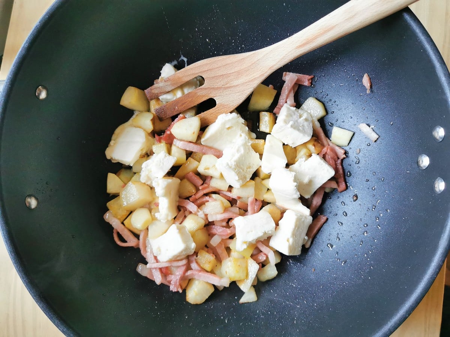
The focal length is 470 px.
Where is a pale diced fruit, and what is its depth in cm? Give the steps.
Pixel: (249, 275)
Opposite edges: (242, 290), (254, 260)
Size in the image = √((254 − 242)² + (290 − 260)²) = 32 px
True size ≈ 2.4 cm
Distance = focal length × true size / size in the image = 470 × 2.4 / 32 = 35.2 cm
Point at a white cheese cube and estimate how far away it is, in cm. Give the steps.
Pixel: (225, 131)
Opposite edges: (201, 140), (244, 125)
Size in the image = √((244 − 201)² + (140 − 125)²) = 46 px
True size ≈ 3.5 cm
Distance = focal length × true size / size in the image = 470 × 3.5 / 46 = 35.8 cm
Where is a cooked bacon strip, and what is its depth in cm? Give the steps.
Pixel: (197, 148)
Opposite edges: (173, 141), (222, 154)
Size in the image = √((222 − 173)² + (154 − 141)²) = 51 px
True size ≈ 4.0 cm
Distance = focal length × true size / size in the image = 470 × 4.0 / 51 = 36.9 cm
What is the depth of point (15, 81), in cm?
30.1
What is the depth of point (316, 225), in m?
0.360
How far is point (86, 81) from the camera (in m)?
0.338
